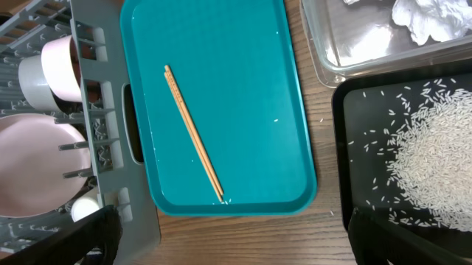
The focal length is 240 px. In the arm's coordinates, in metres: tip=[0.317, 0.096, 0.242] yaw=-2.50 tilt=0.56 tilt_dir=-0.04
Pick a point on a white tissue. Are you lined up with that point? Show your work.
White tissue: pixel (438, 18)
Spot straight below the gripper: (316, 143)
Offset right in the image ≈ 0.116 m
Offset up in the image ≈ 0.137 m
Image right, in the arm's axes = (cos(yaw), sin(yaw)) = (cos(-2.50), sin(-2.50)) = (-0.801, -0.598)
Image up, in the arm's axes = (-sin(yaw), cos(yaw)) = (0.598, -0.801)
Move = offset right × image right + offset up × image up = 0.116 × (-0.801, -0.598) + 0.137 × (0.598, -0.801) = (-0.011, -0.179) m
Target = tip + move = (0.317, 0.096) + (-0.011, -0.179) = (0.306, -0.083) m
Length of the move = √((-0.011)² + (-0.179)²) = 0.179 m
Lined up (within 0.02 m)? 0.179 ≥ 0.02, so no
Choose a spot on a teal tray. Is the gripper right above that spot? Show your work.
Teal tray: pixel (220, 40)
Spot straight below the gripper: (316, 143)
Offset right in the image ≈ -0.146 m
Offset up in the image ≈ 0.150 m
Image right, in the arm's axes = (cos(yaw), sin(yaw)) = (cos(-2.50), sin(-2.50)) = (-0.801, -0.598)
Image up, in the arm's axes = (-sin(yaw), cos(yaw)) = (0.598, -0.801)
Move = offset right × image right + offset up × image up = -0.146 × (-0.801, -0.598) + 0.150 × (0.598, -0.801) = (0.207, -0.033) m
Target = tip + move = (0.317, 0.096) + (0.207, -0.033) = (0.524, 0.063) m
Length of the move = √(0.207² + (-0.033)²) = 0.210 m
Lined up (within 0.02 m)? 0.210 ≥ 0.02, so no
